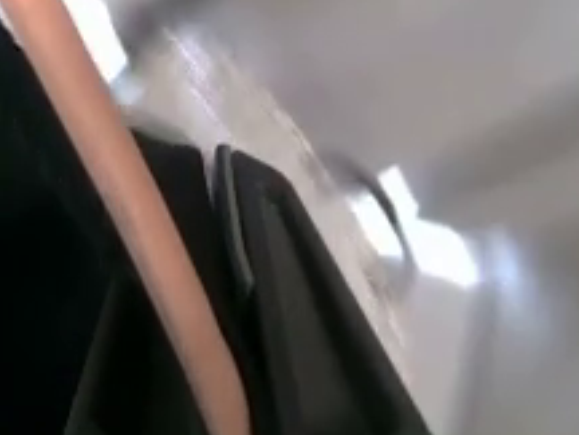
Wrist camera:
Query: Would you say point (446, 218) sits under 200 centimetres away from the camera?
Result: yep
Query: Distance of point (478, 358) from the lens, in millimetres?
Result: 1604 millimetres
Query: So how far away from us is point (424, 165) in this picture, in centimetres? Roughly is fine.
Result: 149 centimetres
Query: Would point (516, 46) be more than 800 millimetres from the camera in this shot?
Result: yep
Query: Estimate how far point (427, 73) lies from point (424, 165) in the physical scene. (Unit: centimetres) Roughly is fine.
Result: 22 centimetres
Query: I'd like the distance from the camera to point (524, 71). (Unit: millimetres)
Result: 1247 millimetres
